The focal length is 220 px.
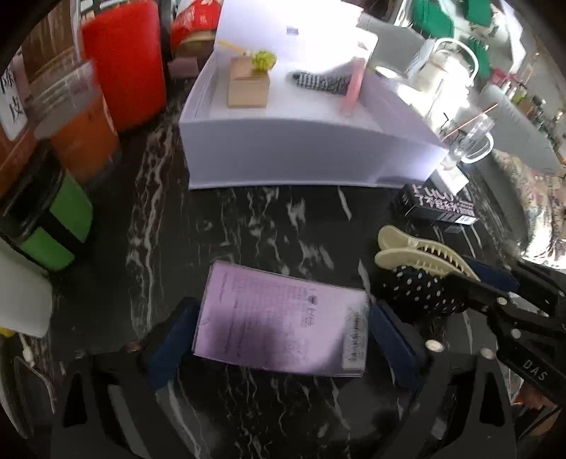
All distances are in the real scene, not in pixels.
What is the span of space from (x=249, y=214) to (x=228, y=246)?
2.8 centimetres

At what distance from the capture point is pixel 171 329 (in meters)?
0.08

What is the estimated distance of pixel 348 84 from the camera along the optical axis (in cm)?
25.2

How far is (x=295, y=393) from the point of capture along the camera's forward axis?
0.10 metres

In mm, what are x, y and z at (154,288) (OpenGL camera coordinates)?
(-78, -30, -114)

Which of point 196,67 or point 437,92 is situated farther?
point 196,67

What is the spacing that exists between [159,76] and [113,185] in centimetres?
14.1

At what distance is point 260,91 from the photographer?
0.631ft

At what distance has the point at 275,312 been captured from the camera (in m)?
0.10

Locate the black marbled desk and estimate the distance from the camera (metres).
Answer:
(248, 219), 0.146 metres

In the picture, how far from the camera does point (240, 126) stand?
0.11 meters

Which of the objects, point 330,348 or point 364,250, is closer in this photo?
point 330,348

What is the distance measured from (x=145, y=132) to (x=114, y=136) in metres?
0.04

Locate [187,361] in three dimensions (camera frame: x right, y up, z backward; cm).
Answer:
(-5.2, -6.8, -9.8)

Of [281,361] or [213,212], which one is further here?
[213,212]

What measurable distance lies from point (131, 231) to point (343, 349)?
0.15 m

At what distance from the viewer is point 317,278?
13.3 centimetres

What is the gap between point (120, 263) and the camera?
11.6 centimetres
